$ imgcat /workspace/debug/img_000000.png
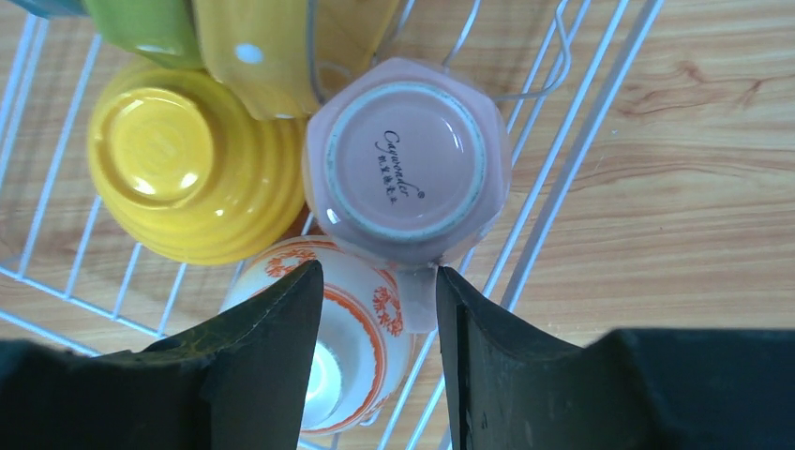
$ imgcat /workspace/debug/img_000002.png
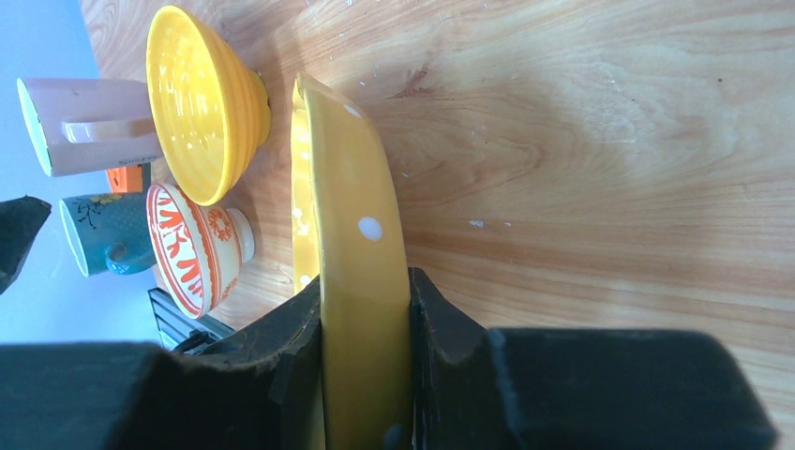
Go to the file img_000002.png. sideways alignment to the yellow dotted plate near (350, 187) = Left 0.5 cm
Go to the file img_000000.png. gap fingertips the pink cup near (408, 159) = 5.0 cm
